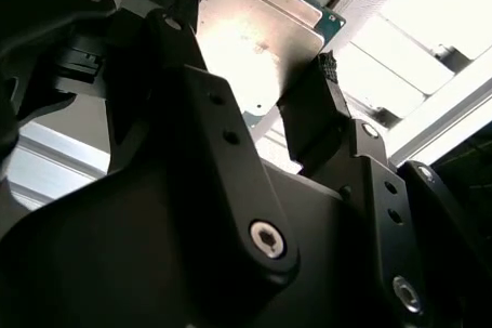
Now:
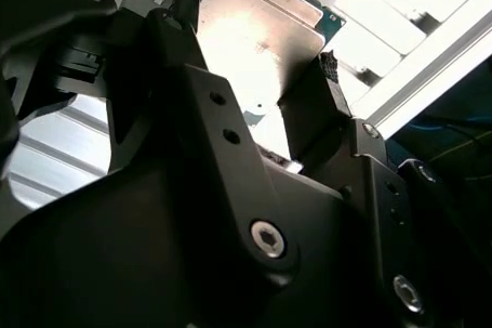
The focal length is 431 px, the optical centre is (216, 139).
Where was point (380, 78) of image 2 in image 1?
[399, 119]
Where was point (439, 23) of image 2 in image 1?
[470, 60]
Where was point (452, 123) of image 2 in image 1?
hidden
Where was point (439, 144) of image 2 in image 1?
hidden
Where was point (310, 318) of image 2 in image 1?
on the gripper
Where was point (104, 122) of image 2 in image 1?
[88, 165]
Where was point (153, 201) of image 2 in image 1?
on the gripper
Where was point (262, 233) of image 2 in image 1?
on the gripper
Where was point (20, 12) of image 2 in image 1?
on the gripper
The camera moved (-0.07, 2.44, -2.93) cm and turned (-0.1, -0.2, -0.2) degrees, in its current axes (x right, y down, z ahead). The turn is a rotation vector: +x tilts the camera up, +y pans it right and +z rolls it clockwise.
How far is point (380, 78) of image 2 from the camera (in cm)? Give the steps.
In image 1: (399, 119)
Lens distortion: small
Without the rotation = (399, 119) rotated by (0.1, 0.2, 0.2) degrees = (401, 119)
Parallax in y = 119 − 78 = 41 px
Pixels from centre = 119 − 139 = -20 px
Depth = (focal length × move down − pixels from centre × move ahead) / parallax = (431 × 2.44 − (-20) × (-2.93)) / 41 = (1051.64 − 58.6) / 41 = 993.04 / 41 = 24.2 cm
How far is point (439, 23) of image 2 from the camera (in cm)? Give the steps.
In image 1: (470, 60)
Lens distortion: small
Without the rotation = (470, 60) rotated by (0.1, 0.2, 0.2) degrees = (472, 60)
Parallax in y = 60 − 23 = 37 px
Pixels from centre = 60 − 139 = -79 px
Depth = (focal length × move down − pixels from centre × move ahead) / parallax = (431 × 2.44 − (-79) × (-2.93)) / 37 = (1051.64 − 231.47) / 37 = 820.17 / 37 = 22.2 cm
